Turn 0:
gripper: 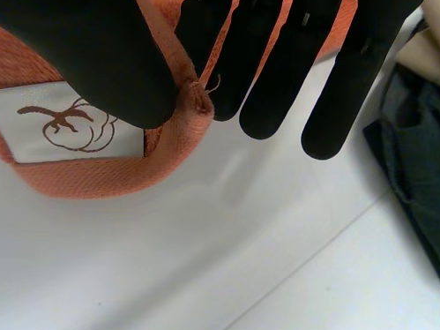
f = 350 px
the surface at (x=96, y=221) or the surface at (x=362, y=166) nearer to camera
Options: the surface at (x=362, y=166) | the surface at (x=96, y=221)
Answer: the surface at (x=96, y=221)
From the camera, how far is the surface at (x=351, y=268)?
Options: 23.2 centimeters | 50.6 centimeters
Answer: 23.2 centimeters
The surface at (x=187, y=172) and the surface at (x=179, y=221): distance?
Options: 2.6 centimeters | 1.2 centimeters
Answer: 2.6 centimeters
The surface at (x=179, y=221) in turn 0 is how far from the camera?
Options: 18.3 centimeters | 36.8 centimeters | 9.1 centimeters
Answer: 18.3 centimeters
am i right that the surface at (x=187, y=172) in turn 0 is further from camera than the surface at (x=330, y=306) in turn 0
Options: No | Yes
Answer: No
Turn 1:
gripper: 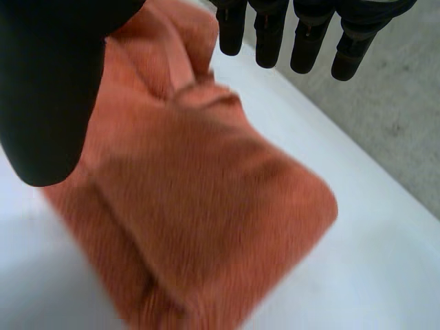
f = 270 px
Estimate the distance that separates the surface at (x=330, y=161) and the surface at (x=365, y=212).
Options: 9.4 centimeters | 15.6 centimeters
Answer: 9.4 centimeters
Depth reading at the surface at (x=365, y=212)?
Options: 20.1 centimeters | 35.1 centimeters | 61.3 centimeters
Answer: 35.1 centimeters
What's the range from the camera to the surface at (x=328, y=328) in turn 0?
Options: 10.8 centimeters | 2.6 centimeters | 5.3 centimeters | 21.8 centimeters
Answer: 21.8 centimeters
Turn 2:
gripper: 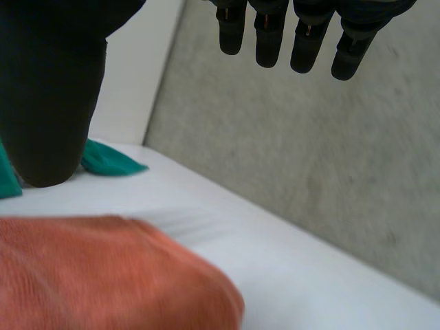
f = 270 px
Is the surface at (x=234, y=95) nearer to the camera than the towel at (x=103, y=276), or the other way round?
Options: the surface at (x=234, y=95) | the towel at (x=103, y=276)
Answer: the towel at (x=103, y=276)
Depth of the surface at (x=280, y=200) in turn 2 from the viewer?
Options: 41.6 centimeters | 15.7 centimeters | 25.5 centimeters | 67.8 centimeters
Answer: 67.8 centimeters
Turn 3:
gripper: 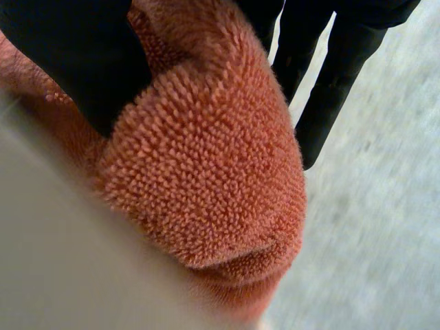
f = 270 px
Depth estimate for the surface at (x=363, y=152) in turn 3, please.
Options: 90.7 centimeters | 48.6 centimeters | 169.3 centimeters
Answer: 48.6 centimeters
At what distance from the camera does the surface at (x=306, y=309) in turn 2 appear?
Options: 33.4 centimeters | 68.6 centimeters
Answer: 33.4 centimeters
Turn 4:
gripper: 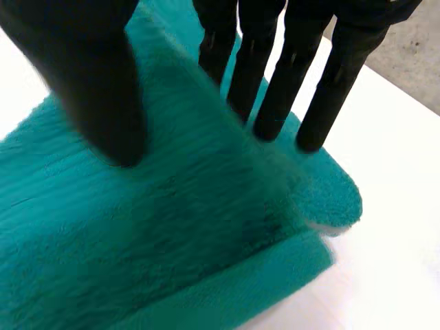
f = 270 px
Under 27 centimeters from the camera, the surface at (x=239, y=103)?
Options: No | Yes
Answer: Yes
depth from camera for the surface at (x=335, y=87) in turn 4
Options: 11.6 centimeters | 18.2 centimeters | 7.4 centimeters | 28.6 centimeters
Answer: 11.6 centimeters
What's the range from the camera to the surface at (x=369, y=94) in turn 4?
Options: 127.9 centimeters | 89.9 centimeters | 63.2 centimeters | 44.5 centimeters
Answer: 44.5 centimeters
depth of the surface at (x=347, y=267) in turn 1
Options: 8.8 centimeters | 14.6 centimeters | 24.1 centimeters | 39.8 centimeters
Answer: 24.1 centimeters
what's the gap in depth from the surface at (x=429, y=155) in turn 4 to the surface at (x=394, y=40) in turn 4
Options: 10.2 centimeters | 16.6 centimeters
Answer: 16.6 centimeters
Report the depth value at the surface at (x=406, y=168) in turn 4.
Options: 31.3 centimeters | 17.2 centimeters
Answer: 31.3 centimeters
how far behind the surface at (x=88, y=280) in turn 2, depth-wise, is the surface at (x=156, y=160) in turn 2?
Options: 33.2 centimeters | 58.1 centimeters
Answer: 58.1 centimeters
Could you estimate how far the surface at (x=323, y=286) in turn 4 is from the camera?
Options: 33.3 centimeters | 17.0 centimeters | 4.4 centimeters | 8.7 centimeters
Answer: 17.0 centimeters
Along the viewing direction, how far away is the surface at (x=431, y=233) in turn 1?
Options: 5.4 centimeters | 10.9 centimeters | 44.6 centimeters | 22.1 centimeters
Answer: 44.6 centimeters
